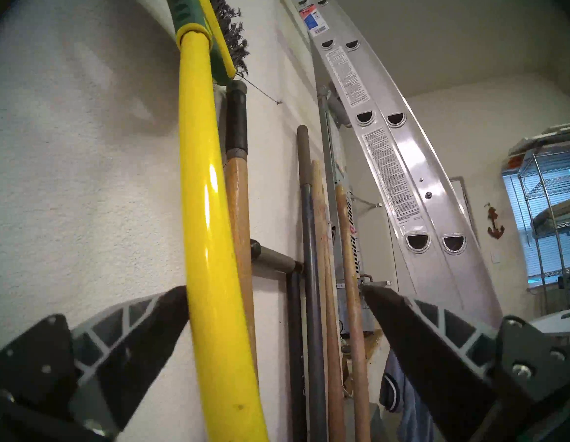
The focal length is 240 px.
Q: Depth estimate for pixel [472, 54], please.
A: 217.5 cm
Q: Depth estimate for pixel [324, 241], please.
A: 58.9 cm
Q: Depth estimate for pixel [380, 144], please.
A: 49.9 cm
Q: Depth estimate for pixel [428, 111], please.
A: 280.2 cm
Q: Depth estimate for pixel [515, 183], please.
A: 216.9 cm
Q: Depth estimate for pixel [258, 375], please.
A: 37.6 cm
Q: What's the range from the camera to pixel [157, 13]?
A: 29.2 cm
Q: How far apart, point to point, are pixel [324, 241] and pixel [157, 13]?
A: 54.9 cm
